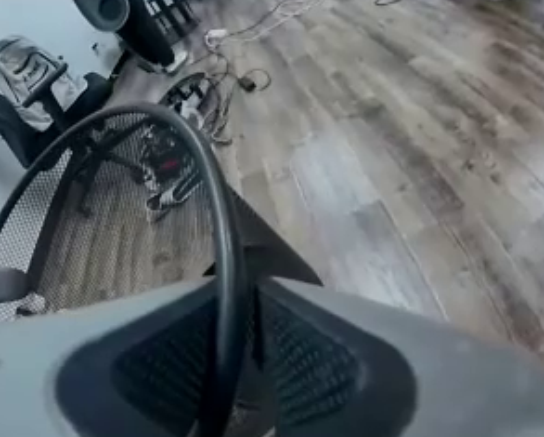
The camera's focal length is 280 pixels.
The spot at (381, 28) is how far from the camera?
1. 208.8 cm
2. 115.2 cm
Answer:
2
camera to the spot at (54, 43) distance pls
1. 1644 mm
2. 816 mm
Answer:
1
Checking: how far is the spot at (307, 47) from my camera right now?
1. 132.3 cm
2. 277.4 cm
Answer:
1
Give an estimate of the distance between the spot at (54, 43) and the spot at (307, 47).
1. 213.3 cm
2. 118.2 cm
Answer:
1
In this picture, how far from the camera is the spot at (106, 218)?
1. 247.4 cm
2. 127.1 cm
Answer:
2
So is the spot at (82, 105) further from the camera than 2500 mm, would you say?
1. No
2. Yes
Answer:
1
